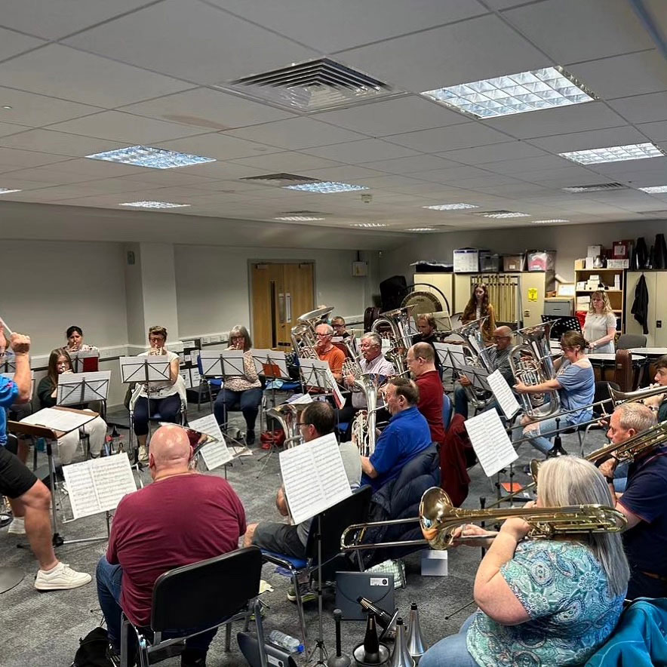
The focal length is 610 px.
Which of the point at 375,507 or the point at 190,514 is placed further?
the point at 375,507

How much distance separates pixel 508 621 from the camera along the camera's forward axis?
183cm

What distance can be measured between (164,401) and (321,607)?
3772 mm

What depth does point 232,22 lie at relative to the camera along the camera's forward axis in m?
2.01

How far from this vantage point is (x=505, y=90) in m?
2.93

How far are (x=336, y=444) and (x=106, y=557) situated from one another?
1.15m

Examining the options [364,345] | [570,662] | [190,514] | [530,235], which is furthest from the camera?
[530,235]

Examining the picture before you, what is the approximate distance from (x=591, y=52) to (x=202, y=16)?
147 centimetres

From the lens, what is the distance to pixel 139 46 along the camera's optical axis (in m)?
2.19

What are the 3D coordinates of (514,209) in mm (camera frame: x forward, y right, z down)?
(8406, 2493, -1713)

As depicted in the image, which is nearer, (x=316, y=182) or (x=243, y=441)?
(x=316, y=182)

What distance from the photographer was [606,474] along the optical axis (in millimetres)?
3205

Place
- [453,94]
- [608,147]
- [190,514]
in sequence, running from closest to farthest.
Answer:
[190,514], [453,94], [608,147]

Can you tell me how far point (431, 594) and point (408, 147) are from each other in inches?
111

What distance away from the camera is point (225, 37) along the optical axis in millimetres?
2137

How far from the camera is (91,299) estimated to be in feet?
28.7

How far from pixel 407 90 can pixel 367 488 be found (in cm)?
196

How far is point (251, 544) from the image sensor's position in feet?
10.5

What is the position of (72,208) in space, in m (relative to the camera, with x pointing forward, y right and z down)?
(7.01, -3.01, -1.44)

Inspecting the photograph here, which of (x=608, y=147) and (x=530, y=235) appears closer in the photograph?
(x=608, y=147)

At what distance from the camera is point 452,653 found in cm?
215

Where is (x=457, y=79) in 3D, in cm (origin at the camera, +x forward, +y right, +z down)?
(265, 54, -111)

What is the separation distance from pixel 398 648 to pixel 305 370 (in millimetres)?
3429
